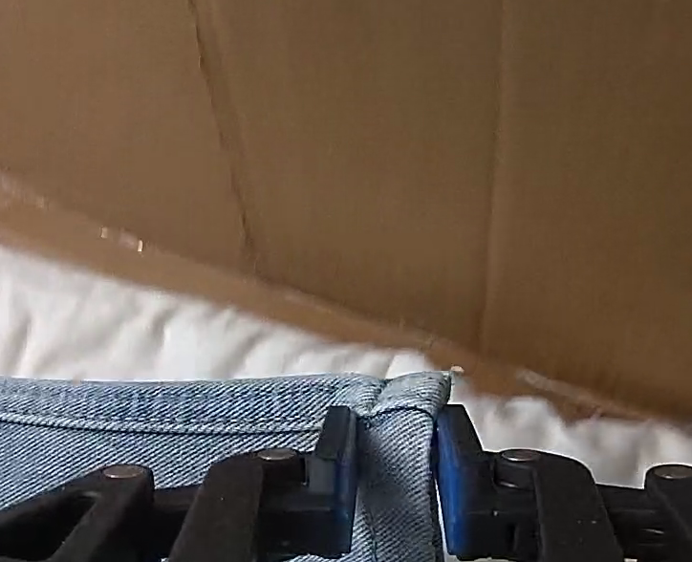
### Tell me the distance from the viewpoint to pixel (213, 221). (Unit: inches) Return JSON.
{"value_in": 13.9}

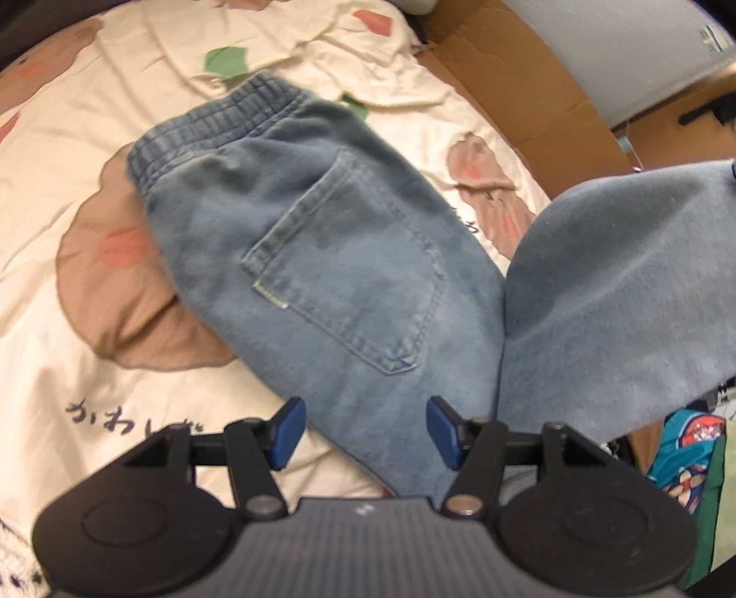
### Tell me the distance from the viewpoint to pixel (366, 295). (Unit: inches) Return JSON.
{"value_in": 10.2}

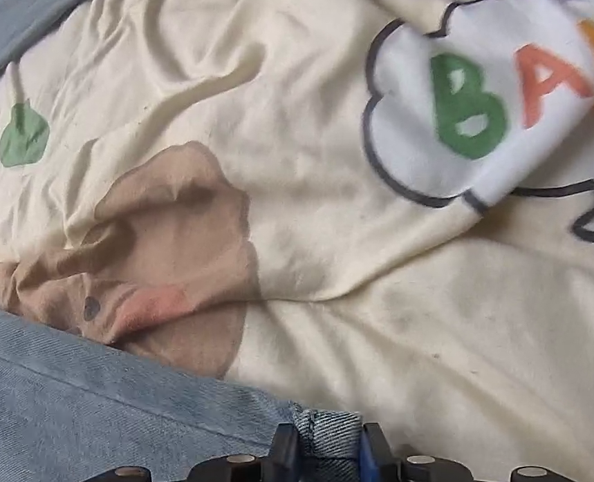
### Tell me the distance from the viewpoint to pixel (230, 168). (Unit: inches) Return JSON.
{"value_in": 8.6}

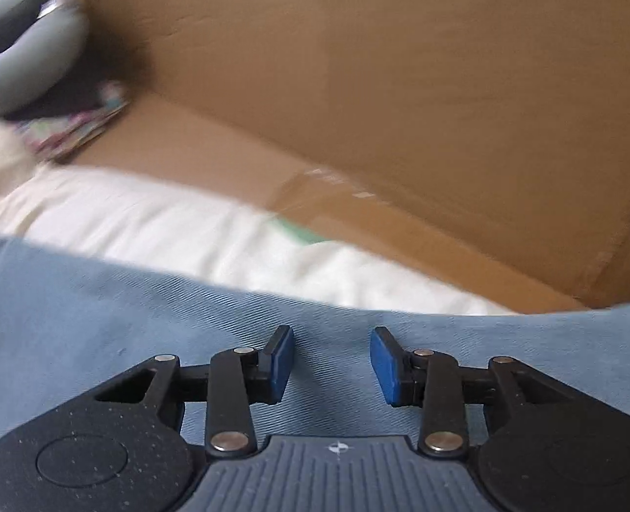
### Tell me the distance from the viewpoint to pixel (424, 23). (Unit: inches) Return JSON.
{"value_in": 6.1}

